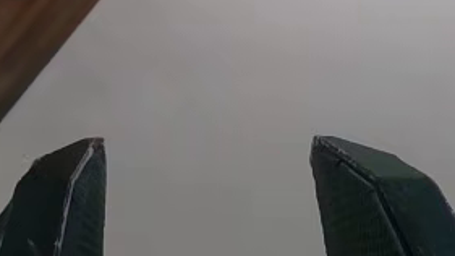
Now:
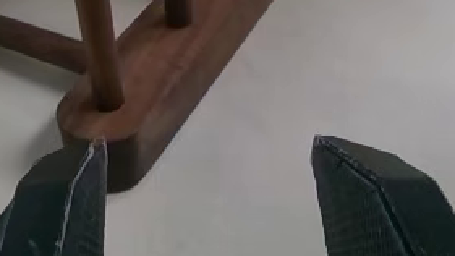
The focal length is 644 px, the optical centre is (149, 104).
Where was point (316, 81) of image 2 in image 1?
[161, 43]
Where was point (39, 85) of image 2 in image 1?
out of view
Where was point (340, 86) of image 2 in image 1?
[184, 47]
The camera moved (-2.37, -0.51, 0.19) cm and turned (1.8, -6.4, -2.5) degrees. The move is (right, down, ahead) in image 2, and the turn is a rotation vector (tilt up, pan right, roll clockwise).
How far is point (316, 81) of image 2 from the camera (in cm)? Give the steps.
In image 1: (161, 43)
Lens distortion: small
Corrected for the turn = (161, 43) rotated by (-1.8, 6.4, 2.5) degrees = (236, 65)
Shift in x = 236 − 316 = -80 px
Pixels from centre = 236 − 149 = 87 px
Depth = (focal length × move right − pixels from centre × move ahead) ÷ shift = (644 × (-2.37) − 87 × 0.19) ÷ (-80) = (-1526.28 − 16.53) ÷ (-80) = -1542.81 ÷ (-80) = 19.3 cm
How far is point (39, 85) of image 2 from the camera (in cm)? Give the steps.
In image 1: out of view, so can't triangulate
Depth ≈ 19.8 cm
